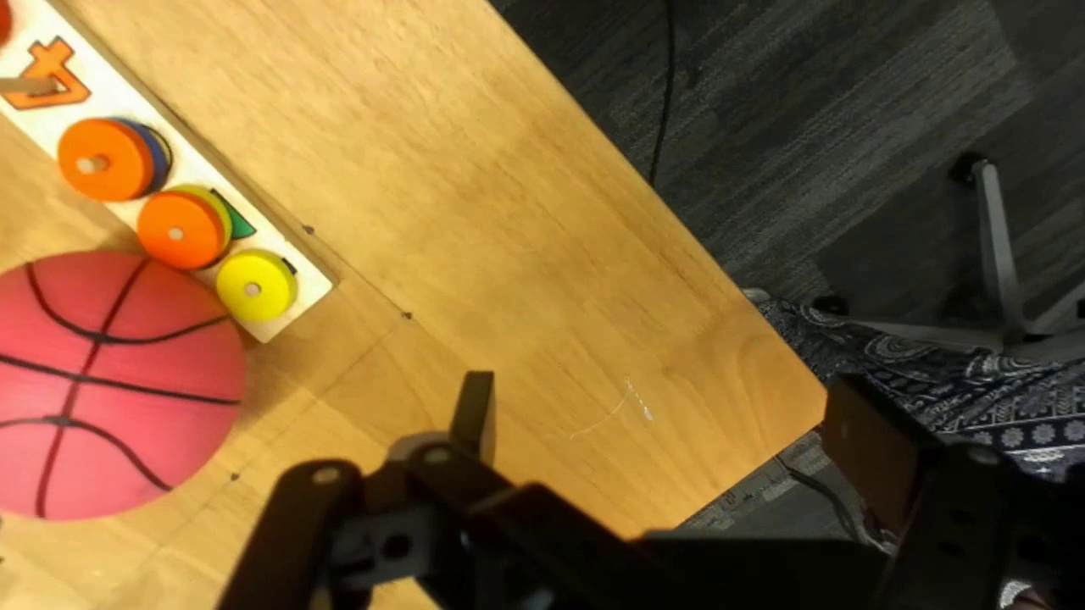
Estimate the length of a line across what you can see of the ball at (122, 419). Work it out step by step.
Real span ≈ 10.9 cm
Opposite edges: (122, 254), (122, 510)
Apparent span = 510 - 254 = 256 px
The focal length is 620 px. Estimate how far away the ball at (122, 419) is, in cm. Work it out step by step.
Distance = focal length × real span / apparent span = 620 × 10.9 / 256 = 26.4 cm
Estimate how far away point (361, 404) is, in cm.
36.5
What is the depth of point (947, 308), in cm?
140.7
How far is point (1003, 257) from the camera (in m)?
1.212
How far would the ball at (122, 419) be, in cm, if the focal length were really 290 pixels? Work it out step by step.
Distance = focal length × real span / apparent span = 290 × 10.9 / 256 = 12.3 cm
